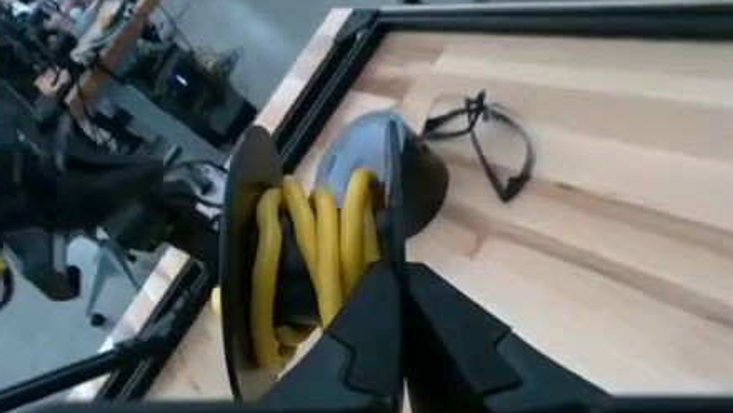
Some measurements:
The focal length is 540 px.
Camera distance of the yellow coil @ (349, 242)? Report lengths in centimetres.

About 11.1 centimetres.

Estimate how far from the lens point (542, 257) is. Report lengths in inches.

About 16.2 inches.

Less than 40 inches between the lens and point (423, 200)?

Yes.

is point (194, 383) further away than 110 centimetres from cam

No.

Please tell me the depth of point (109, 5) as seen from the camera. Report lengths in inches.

About 83.4 inches.

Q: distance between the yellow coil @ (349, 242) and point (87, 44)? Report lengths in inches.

About 87.9 inches.

